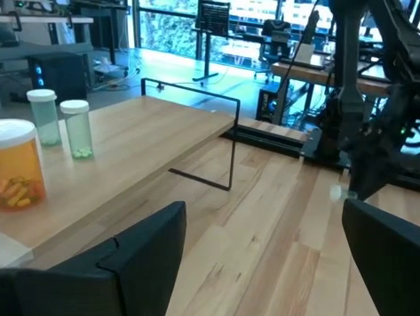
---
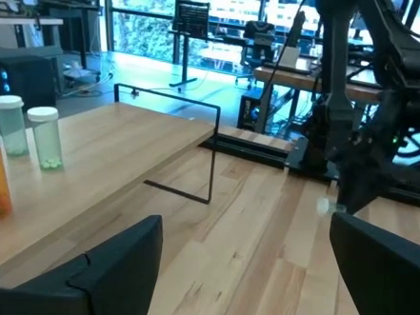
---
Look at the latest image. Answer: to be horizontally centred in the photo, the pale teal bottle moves right.
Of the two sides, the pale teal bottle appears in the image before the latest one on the left.
